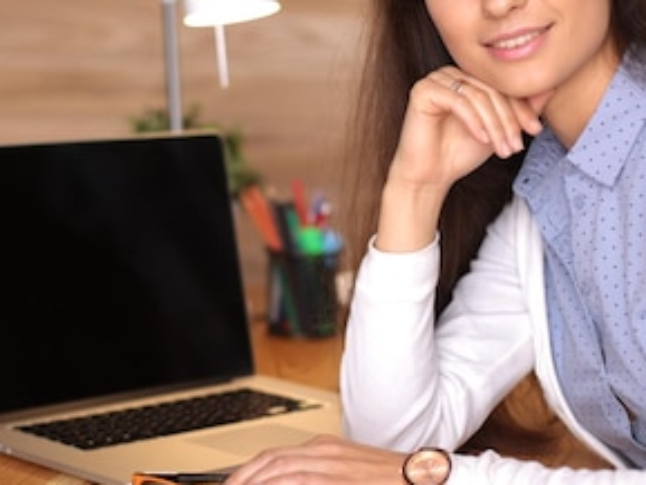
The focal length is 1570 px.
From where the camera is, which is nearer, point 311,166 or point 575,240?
point 575,240

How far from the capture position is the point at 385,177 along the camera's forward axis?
5.14 ft

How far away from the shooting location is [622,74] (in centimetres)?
137

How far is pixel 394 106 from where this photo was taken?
1.57 meters

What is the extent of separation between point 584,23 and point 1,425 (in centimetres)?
65

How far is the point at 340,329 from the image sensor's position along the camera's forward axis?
6.08ft

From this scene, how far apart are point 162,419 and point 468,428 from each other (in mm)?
289

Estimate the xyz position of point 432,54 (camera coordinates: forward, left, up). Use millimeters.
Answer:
(1566, -108, 186)

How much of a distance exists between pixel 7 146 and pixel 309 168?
893 millimetres

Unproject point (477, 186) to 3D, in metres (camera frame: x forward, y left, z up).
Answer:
(1.56, -0.15, 0.06)

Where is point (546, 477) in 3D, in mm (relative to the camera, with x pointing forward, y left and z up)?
(1132, -159, -168)

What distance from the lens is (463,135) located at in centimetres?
144

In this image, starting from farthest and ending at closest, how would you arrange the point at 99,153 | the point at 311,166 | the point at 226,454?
the point at 311,166 > the point at 99,153 > the point at 226,454

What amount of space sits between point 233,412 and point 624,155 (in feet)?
1.49

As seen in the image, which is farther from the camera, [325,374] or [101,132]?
[101,132]

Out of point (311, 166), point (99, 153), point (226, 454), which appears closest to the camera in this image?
point (226, 454)

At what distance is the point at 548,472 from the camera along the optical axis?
1.14m

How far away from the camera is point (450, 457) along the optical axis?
1.17m

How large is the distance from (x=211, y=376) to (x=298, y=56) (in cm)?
85

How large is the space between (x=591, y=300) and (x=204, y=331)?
1.44 feet

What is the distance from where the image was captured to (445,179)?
1.43m

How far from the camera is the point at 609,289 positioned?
1368 mm

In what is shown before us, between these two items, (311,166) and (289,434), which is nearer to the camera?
(289,434)
